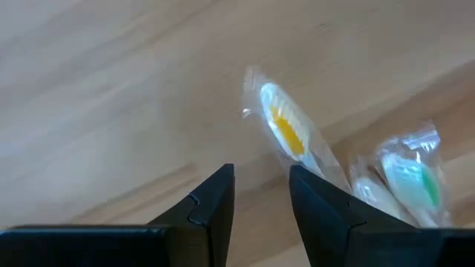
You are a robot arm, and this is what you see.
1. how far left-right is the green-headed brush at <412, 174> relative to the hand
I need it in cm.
Approximately 7.3 centimetres to the right.
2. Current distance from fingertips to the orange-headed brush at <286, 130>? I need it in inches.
Something like 1.0 inches.
